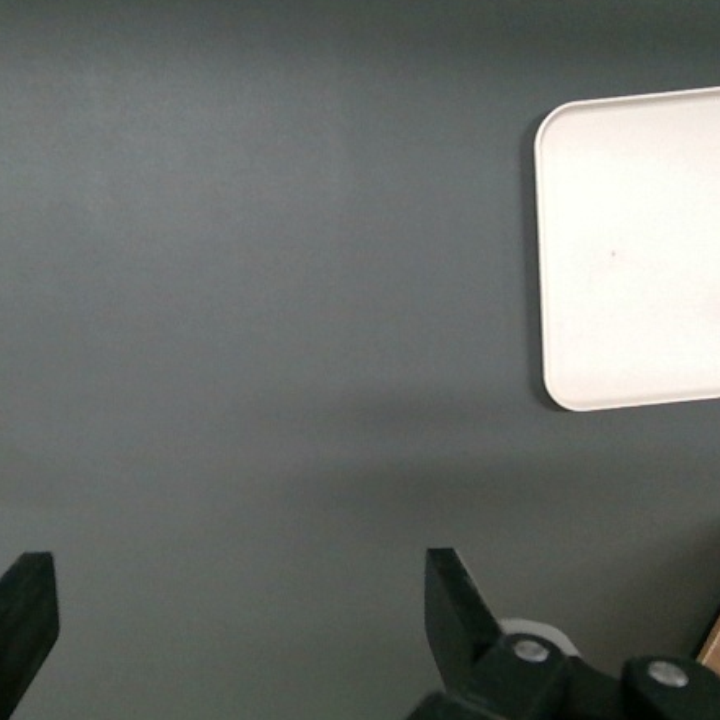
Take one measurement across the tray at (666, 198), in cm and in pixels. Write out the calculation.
Real size ≈ 26.7 cm
Edge pixels: (666, 93), (679, 400)
Size in the image = √((679 − 666)² + (400 − 93)²) = 307 px
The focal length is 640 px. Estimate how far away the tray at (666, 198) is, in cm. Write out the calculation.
Distance from the camera = focal length × real size ÷ size in the image = 640 × 26.7 ÷ 307 = 55.7 cm
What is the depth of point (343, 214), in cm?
54.6
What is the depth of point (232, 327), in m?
0.563
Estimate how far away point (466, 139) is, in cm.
53.6
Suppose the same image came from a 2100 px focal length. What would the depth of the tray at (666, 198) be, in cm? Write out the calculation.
Distance from the camera = focal length × real size ÷ size in the image = 2100 × 26.7 ÷ 307 = 182.6 cm
